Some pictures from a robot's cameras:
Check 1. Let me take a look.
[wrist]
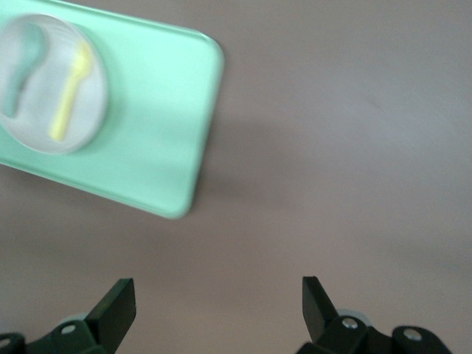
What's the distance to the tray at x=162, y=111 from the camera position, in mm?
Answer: ~417 millimeters
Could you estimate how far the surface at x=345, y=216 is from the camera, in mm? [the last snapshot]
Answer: ~394 millimeters
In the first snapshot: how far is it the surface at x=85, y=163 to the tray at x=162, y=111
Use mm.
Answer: ~157 millimeters
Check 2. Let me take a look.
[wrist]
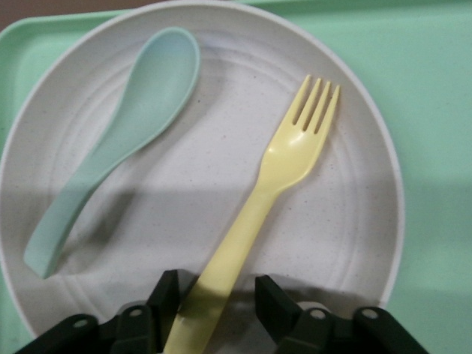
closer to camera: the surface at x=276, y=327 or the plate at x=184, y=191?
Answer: the surface at x=276, y=327
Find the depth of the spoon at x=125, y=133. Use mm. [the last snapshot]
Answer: ~157 millimeters
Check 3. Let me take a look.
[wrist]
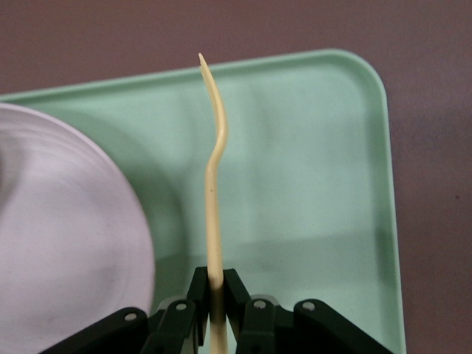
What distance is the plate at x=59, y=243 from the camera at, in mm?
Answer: ~197 millimeters
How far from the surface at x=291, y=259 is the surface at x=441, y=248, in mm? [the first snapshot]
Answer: ~199 millimeters
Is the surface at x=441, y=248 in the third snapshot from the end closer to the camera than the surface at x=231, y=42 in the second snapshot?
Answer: no
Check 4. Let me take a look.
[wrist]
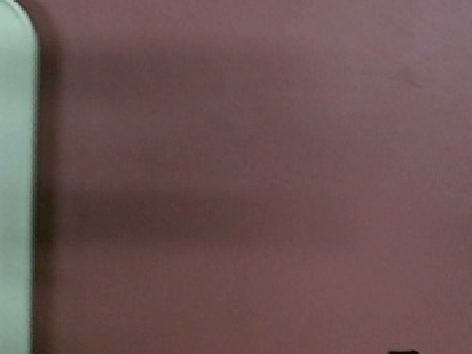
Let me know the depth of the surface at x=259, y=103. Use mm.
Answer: ~355 millimeters
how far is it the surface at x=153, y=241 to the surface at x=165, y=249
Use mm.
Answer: ~8 millimeters
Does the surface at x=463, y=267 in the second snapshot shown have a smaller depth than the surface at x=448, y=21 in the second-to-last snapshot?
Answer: yes
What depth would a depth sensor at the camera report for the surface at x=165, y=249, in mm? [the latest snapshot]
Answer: ~379 millimeters
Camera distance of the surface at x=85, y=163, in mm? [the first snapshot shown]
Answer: ~455 millimeters
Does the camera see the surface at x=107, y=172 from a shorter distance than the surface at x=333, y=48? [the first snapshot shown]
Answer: no
